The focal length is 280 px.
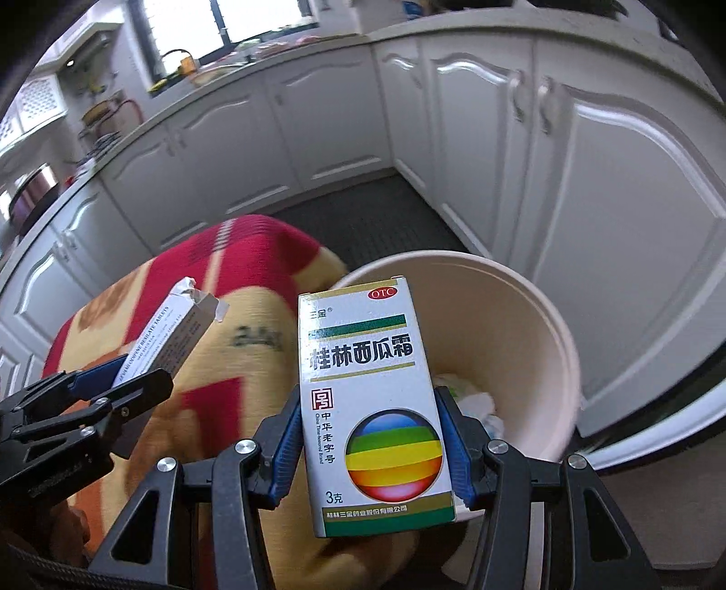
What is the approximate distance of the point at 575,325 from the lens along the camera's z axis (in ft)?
1.391

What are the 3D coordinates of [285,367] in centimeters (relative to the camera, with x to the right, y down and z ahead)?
(-6.1, 3.5, 20.8)

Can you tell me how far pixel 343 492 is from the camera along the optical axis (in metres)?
0.082

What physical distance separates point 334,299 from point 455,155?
73.8 centimetres

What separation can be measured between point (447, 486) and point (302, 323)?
8.4 centimetres

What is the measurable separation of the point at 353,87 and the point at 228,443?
127.4 centimetres

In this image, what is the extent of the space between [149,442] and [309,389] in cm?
16.7

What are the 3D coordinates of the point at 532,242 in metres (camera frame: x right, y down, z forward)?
(0.344, -0.165, 0.486)

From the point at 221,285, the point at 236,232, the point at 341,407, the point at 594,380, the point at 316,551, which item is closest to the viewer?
the point at 341,407

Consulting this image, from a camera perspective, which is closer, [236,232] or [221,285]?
[221,285]

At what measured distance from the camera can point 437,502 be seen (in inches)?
3.03

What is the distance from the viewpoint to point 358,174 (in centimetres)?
121.5

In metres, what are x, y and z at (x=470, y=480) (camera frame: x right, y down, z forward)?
(0.030, 0.044, 0.066)

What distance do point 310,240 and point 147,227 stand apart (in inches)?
50.56

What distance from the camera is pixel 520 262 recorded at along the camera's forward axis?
56.0cm

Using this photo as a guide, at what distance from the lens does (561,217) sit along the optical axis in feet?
1.218

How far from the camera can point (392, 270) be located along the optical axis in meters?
0.300

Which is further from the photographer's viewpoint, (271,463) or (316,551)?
(316,551)

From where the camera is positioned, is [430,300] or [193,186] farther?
[193,186]

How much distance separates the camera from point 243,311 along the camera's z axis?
20.7 centimetres

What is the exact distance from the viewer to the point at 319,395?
9.9 cm

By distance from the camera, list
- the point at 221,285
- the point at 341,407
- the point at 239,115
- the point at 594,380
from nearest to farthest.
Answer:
the point at 341,407 < the point at 221,285 < the point at 594,380 < the point at 239,115

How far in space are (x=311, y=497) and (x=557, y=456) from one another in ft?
0.604
